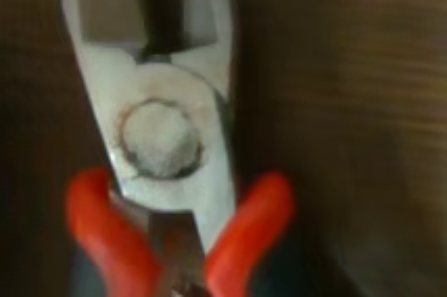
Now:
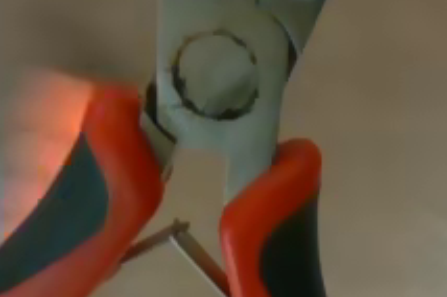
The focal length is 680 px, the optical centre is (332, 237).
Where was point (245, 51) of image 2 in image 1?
moved
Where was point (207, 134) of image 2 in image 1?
moved
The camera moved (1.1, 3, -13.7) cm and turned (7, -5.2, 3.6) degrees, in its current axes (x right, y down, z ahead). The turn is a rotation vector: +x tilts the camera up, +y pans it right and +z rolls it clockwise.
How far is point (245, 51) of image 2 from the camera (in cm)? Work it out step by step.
Match in image 1: it moved, so can't triangulate
Depth by eye ≈ 8.2 cm
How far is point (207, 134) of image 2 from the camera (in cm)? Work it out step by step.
Match in image 1: it moved, so can't triangulate
Depth by eye ≈ 8.2 cm
